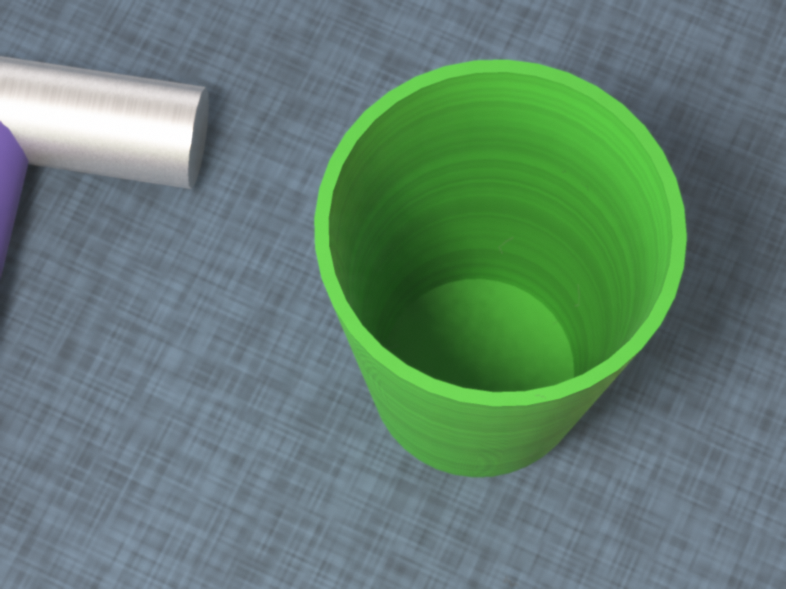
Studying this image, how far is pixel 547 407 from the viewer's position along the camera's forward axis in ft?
1.45

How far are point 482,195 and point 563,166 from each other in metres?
0.03

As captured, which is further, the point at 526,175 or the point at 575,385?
the point at 526,175

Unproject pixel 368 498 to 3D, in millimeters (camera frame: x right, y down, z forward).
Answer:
(-6, 52, 533)

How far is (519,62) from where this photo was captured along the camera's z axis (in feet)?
1.51

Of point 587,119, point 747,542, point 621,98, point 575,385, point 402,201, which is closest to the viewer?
point 575,385

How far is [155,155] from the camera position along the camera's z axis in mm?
540

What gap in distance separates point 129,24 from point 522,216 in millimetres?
133

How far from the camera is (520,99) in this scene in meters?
0.47

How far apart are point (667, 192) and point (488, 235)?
8.5cm

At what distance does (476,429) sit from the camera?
46.4 centimetres

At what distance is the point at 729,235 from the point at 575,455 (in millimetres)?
74

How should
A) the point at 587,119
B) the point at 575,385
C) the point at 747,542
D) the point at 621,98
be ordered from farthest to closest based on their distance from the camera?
the point at 621,98 → the point at 747,542 → the point at 587,119 → the point at 575,385

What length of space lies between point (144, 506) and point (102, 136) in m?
0.10

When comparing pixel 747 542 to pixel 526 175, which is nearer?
pixel 526 175

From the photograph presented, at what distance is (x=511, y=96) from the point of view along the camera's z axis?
468mm

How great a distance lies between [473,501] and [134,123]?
5.10 inches

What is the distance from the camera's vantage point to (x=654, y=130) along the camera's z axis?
56.8 cm

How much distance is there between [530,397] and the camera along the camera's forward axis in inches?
17.09

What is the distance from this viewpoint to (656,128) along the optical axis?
0.57 metres

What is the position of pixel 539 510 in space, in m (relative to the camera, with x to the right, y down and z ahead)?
(0.037, 0.055, 0.532)

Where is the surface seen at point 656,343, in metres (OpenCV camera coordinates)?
(0.069, 0.013, 0.548)
